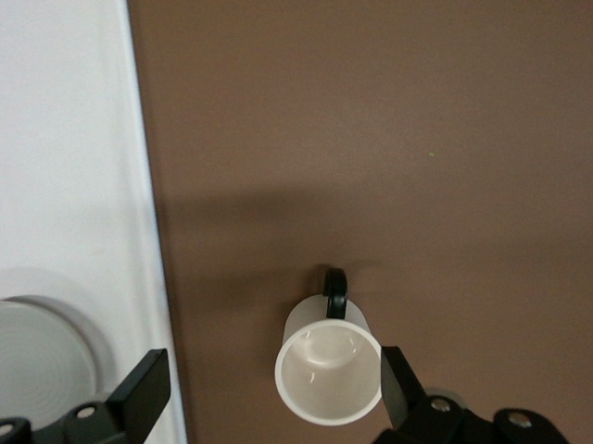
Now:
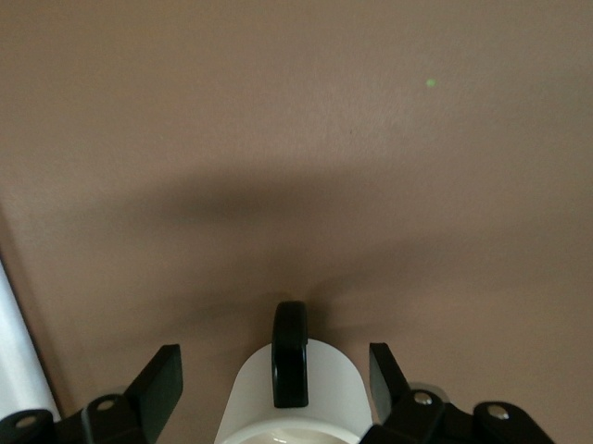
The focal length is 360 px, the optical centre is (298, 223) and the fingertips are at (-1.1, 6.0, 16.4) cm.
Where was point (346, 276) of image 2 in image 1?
[367, 260]
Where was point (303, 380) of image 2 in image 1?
[345, 308]
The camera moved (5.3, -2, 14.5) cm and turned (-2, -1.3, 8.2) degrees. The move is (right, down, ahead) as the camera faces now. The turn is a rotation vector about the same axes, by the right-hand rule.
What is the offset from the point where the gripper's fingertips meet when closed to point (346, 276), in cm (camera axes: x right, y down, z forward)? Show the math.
Match in image 1: (367, 260)
Lens distortion: small
With the camera's turn undone = (367, 260) rotated by (2, 1.3, -8.2) degrees = (379, 237)
Disparity in y = 237 - 276 = -39 px
Pixels from centre = 237 - 223 = 14 px
Depth = (focal length · move down - pixels from centre · move ahead) / disparity = (360 · (-2) - 14 · 14.5) / (-39) = (-720 - 203) / (-39) = -923 / (-39) = 23.7 cm
Right of the camera = (x - centre x) · depth / focal length = (346 - 298) · 23.7 / 360 = 3.2 cm
Down from the camera = (y - centre y) · depth / focal length = (276 - 223) · 23.7 / 360 = 3.5 cm
From the fingertips = (right, down, depth) - fingertips = (3.2, 3.5, 23.7) - (-1.1, 6.0, 16.4) = (4.3, -2.5, 7.3) cm
Is that point where the fingertips would close? no
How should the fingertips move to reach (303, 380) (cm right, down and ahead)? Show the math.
Match in image 1: (345, 308)
Lens distortion: small
With the camera's turn undone = (345, 308) rotated by (2, 1.3, -8.2) degrees = (364, 287)
Disparity in y = 287 - 380 = -93 px
Pixels from centre = 287 - 223 = 64 px
Depth = (focal length · move down - pixels from centre · move ahead) / disparity = (360 · (-2) - 64 · 14.5) / (-93) = (-720 - 928) / (-93) = -1648 / (-93) = 17.7 cm
Right of the camera = (x - centre x) · depth / focal length = (303 - 298) · 17.7 / 360 = 0.2 cm
Down from the camera = (y - centre y) · depth / focal length = (380 - 223) · 17.7 / 360 = 7.7 cm
From the fingertips = (right, down, depth) - fingertips = (0.2, 7.7, 17.7) - (-1.1, 6.0, 16.4) = (1.3, 1.7, 1.3) cm
Is that point where the fingertips would close? no
